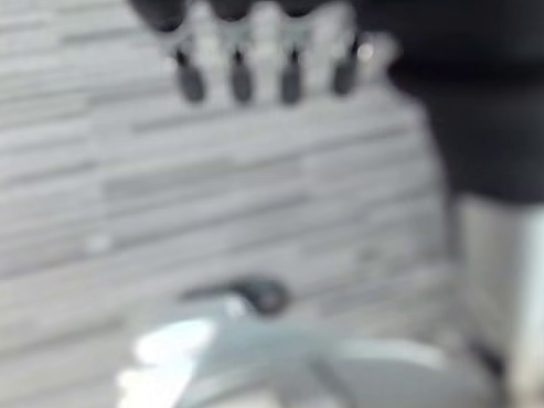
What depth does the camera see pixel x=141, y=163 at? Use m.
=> Depth: 0.534 metres.
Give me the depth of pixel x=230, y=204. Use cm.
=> Approximately 53.3 centimetres.
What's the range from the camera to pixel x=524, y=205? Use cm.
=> It's roughly 7.5 centimetres from the lens.
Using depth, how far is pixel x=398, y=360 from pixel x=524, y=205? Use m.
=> ~0.102 metres
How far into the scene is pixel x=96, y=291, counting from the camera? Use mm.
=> Maybe 488 millimetres.
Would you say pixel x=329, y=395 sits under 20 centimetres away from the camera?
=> Yes.
